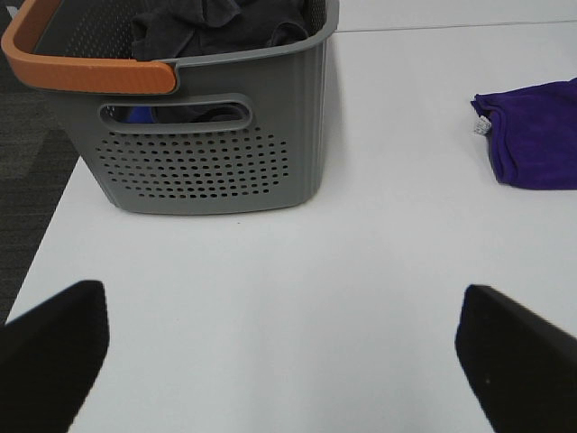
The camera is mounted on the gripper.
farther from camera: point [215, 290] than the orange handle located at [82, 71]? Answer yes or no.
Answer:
yes
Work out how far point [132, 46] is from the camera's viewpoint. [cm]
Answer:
47.4 centimeters
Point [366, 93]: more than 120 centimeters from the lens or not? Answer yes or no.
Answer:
no
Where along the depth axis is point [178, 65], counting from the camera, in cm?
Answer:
30.8 centimeters
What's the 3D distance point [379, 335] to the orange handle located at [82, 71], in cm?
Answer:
30.0 centimeters
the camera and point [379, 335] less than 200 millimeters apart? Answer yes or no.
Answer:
no
